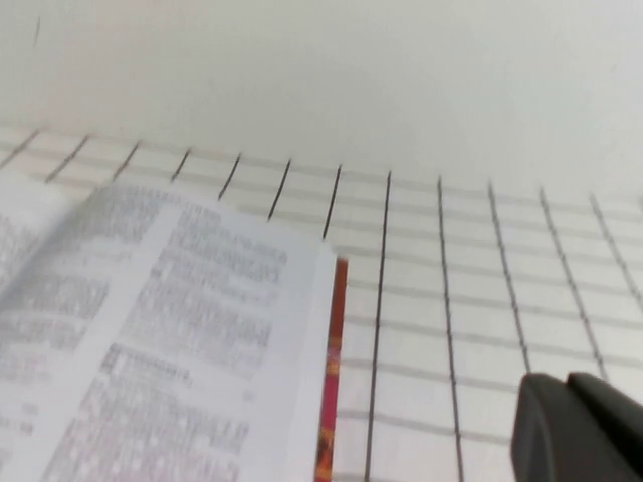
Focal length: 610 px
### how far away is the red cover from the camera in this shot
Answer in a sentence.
The image puts the red cover at a depth of 36.2cm.

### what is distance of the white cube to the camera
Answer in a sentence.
The camera can't see the white cube from here.

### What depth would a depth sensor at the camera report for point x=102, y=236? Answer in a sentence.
Point x=102, y=236 lies at roughly 39.3cm from the camera.

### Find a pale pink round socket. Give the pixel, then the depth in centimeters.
This photo doesn't show any pale pink round socket.

